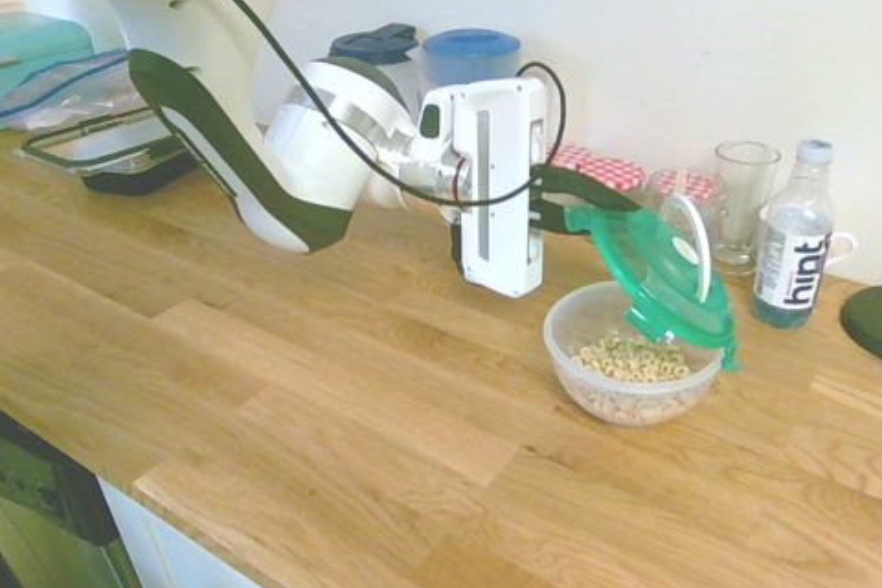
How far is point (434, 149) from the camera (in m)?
0.64
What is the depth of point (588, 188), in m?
0.60
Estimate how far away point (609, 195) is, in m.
0.59
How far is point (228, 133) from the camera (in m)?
0.49
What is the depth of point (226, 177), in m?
0.54
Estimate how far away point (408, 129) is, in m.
0.68
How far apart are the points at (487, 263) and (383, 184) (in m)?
0.13
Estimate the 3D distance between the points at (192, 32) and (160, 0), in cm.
2.4
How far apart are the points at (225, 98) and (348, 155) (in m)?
0.14
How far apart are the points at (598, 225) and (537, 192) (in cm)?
6.4
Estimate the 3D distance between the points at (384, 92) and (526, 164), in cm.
14.3
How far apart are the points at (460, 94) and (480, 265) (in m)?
0.16
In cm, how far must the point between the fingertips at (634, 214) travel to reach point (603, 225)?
2.8
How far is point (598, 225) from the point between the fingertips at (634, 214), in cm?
3.2
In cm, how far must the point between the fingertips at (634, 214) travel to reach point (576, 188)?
5.4
